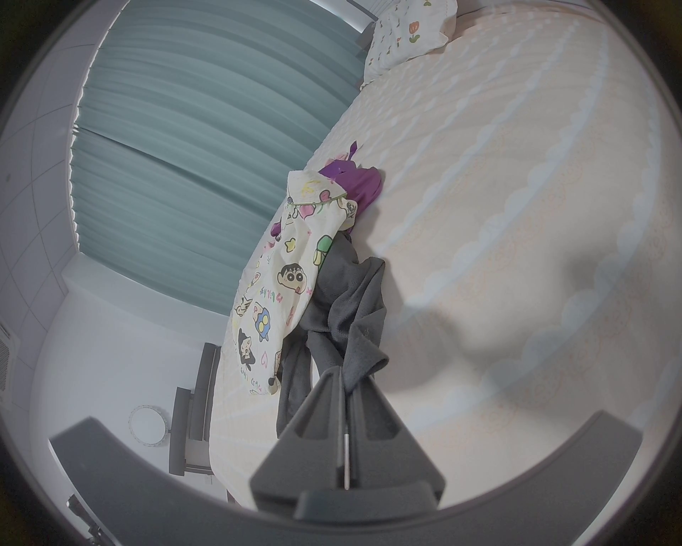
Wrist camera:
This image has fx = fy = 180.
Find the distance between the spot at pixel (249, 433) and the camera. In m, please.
It's 0.295 m away.
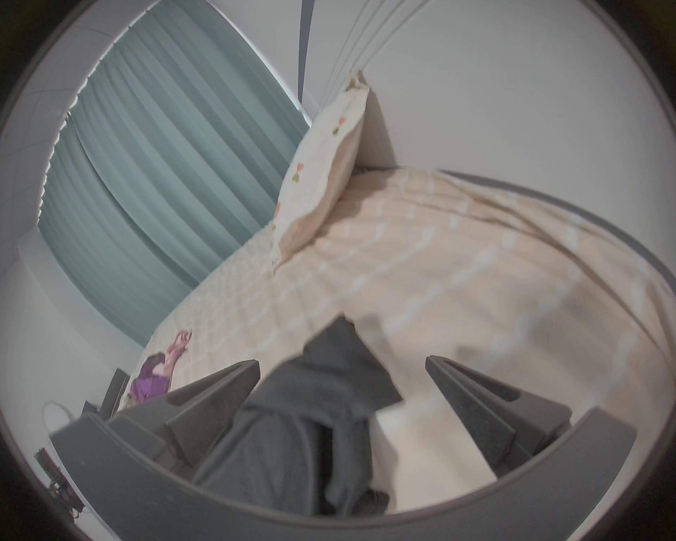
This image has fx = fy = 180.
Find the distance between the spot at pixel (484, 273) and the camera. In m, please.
It's 0.142 m away.
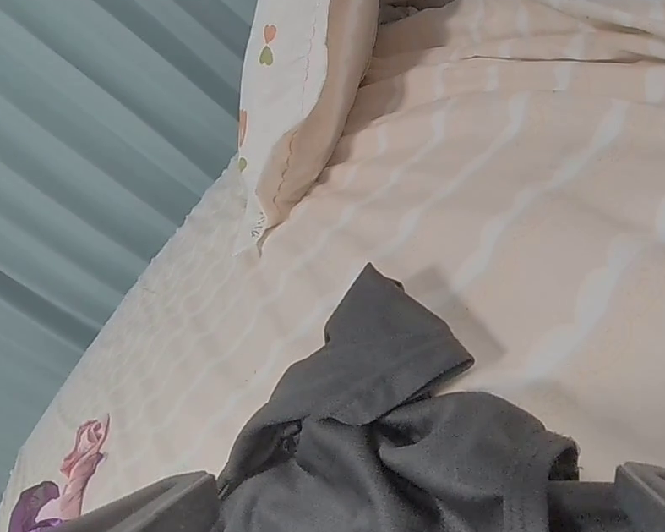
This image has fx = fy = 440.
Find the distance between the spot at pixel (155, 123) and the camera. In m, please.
It's 1.362 m away.
